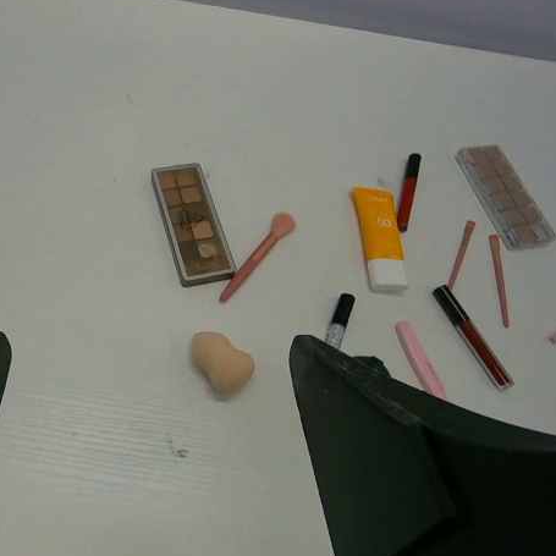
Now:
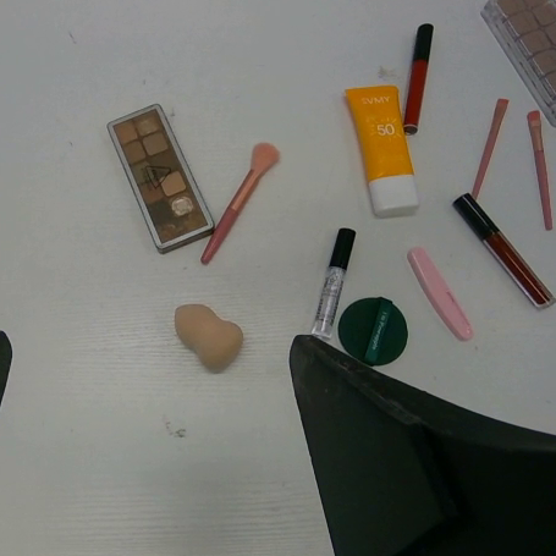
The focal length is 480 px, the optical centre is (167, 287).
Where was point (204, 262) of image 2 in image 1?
[222, 300]
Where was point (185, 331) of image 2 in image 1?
[199, 356]
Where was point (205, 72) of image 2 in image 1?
[239, 150]
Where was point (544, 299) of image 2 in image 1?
[504, 381]
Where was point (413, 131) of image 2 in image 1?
[404, 229]
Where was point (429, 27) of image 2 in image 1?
[418, 156]
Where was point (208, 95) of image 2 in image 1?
[239, 168]
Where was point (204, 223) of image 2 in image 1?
[227, 266]
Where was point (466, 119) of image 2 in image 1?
[443, 229]
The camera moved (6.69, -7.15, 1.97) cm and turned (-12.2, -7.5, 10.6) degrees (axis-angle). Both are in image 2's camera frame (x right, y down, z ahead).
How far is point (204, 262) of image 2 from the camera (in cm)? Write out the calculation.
In image 1: (222, 300)
Lens distortion: small
With the camera's turn undone = (222, 300) rotated by (12.2, 7.5, -10.6) degrees = (280, 179)
Disparity in y = 179 - 262 = -83 px
Pixels from centre = 179 - 287 = -108 px
Depth = (focal length * move down - pixels from centre * move ahead) / disparity = (480 * (-7.15) - (-108) * 1.97) / (-83) = (-3432 - (-212.76)) / (-83) = -3219.24 / (-83) = 38.8 cm
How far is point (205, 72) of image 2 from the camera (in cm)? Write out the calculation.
In image 1: (239, 150)
Lens distortion: small
With the camera's turn undone = (239, 150) rotated by (12.2, 7.5, -10.6) degrees = (275, 6)
Disparity in x = 275 - 205 = 70 px
Pixels from centre = 275 - 167 = 108 px
Depth = (focal length * move right - pixels from centre * move ahead) / disparity = (480 * 6.69 - 108 * 1.97) / 70 = (3211.2 - 212.76) / 70 = 2998.44 / 70 = 42.8 cm
